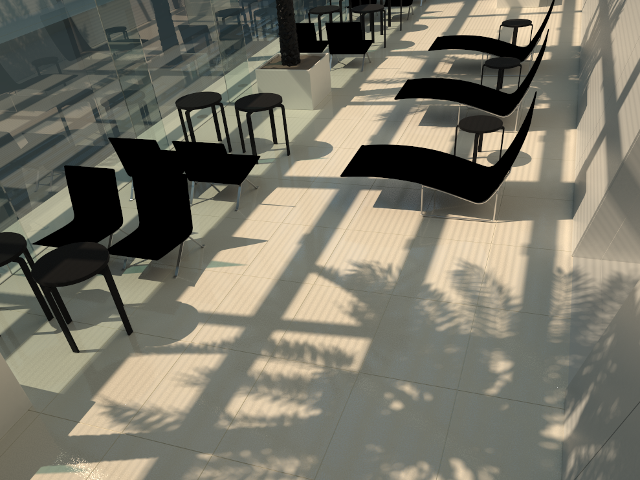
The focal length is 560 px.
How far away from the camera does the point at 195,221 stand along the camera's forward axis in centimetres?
723

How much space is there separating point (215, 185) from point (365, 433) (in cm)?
490

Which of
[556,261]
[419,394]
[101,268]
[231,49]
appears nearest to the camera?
[419,394]

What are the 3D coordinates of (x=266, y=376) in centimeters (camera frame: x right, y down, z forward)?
(-46, 116, 471)

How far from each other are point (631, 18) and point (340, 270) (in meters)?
4.88

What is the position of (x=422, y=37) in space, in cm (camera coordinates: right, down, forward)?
(231, -446, 1376)

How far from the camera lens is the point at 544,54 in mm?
11849

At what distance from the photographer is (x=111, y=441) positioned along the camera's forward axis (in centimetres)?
422

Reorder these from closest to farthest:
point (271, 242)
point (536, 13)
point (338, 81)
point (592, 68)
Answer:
1. point (271, 242)
2. point (592, 68)
3. point (338, 81)
4. point (536, 13)

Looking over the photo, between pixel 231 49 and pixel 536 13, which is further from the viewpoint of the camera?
pixel 536 13

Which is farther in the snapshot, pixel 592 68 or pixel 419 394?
pixel 592 68

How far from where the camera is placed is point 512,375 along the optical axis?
4485 millimetres

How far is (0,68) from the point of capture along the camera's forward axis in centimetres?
636

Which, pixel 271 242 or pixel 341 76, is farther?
pixel 341 76

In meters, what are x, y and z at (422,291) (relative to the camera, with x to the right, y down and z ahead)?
(1.01, 0.51, 5.57)

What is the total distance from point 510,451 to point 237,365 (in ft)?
7.76

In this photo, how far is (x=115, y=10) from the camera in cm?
764

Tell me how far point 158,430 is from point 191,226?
2.70m

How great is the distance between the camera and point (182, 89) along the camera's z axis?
9571 millimetres

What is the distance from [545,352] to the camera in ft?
15.4

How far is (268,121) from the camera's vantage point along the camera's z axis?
32.9ft

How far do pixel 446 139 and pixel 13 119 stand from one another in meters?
5.66

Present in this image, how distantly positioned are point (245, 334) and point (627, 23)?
6218 millimetres
